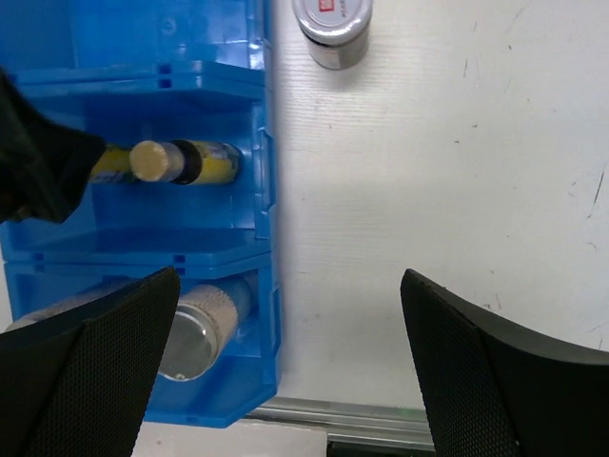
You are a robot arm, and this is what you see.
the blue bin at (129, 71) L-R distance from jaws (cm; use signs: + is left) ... 13.2
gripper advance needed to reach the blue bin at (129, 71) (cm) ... 19.9
